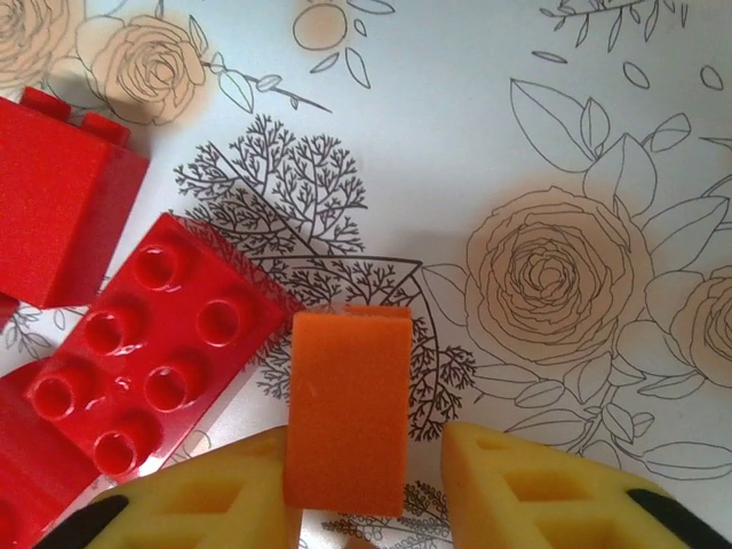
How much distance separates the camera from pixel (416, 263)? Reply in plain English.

Relative to the camera, pixel (416, 263) sits at a depth of 4.0 inches.

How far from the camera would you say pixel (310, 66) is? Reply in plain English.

The camera's distance to pixel (310, 66) comes out to 4.1 inches.

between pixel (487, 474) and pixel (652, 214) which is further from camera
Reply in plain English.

In this photo, of pixel (487, 474) and pixel (652, 214), the more distant one is pixel (652, 214).

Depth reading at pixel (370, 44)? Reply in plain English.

Relative to the camera, pixel (370, 44) sits at a depth of 4.0 inches.

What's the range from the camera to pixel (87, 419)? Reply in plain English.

The camera is separated from pixel (87, 419) by 3.4 inches.

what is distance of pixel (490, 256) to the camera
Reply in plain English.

In this image, the depth of pixel (490, 256) is roughly 3.9 inches.

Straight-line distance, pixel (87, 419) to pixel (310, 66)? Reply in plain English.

The Euclidean distance from pixel (87, 419) to pixel (310, 66) measures 3.5 inches.

